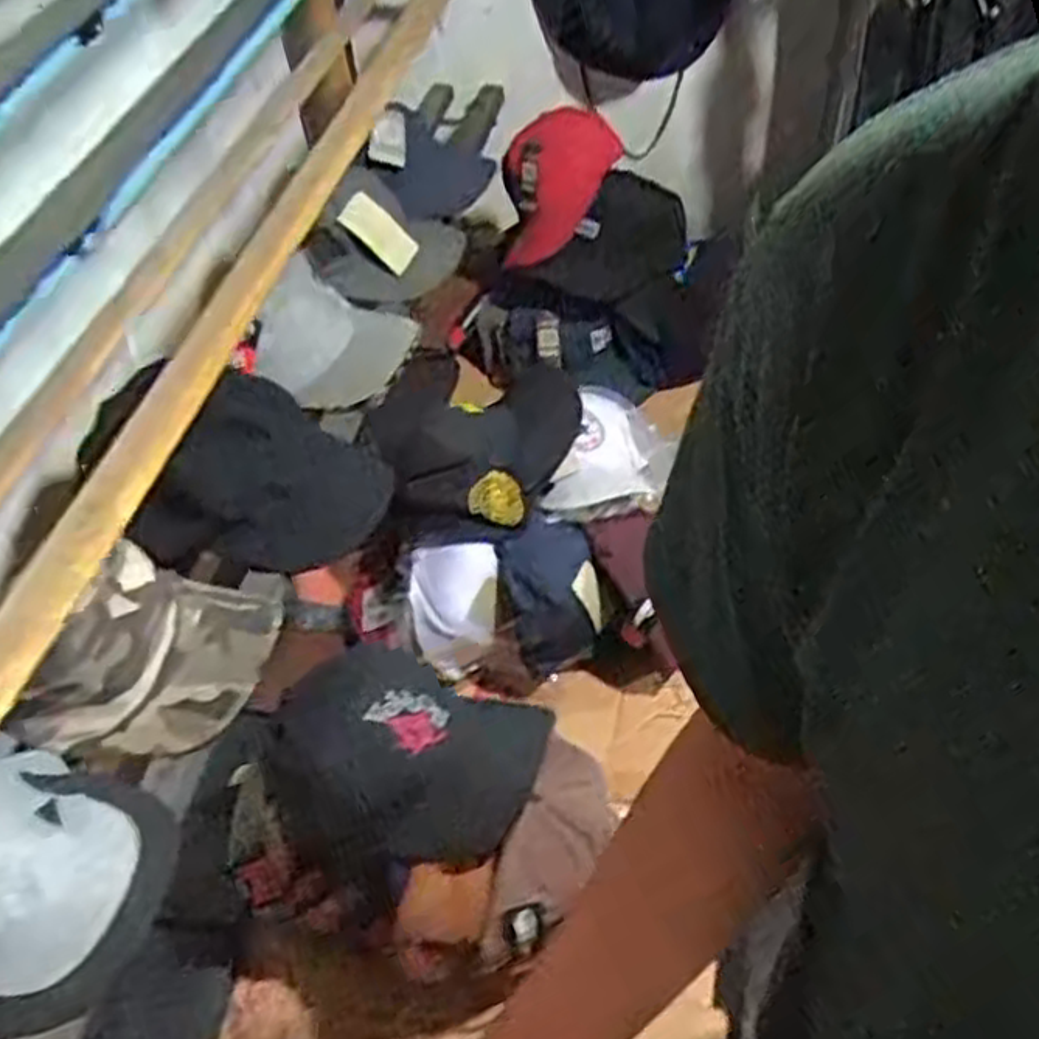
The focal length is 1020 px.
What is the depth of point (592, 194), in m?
1.251
